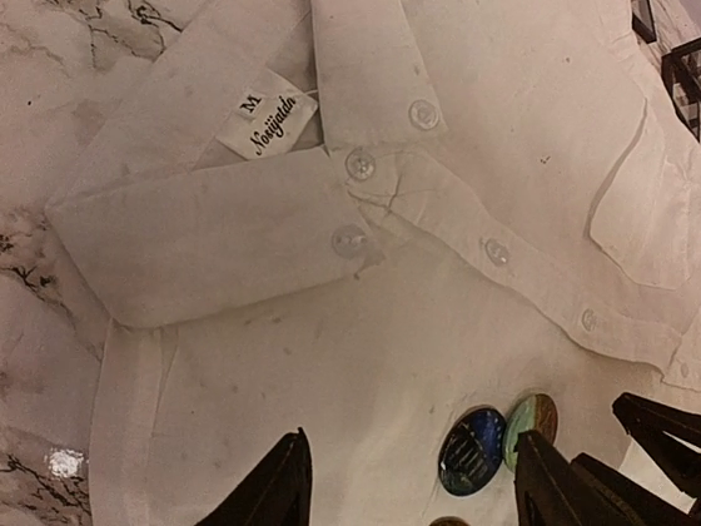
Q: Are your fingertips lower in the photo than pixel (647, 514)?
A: No.
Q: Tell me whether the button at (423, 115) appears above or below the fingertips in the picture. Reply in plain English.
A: In the picture, the button at (423, 115) is above the fingertips.
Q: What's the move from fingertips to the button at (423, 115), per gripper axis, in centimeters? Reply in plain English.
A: The hand-frame displacement from the fingertips to the button at (423, 115) is 0.4 centimetres to the right, 6.2 centimetres up and 10.4 centimetres forward.
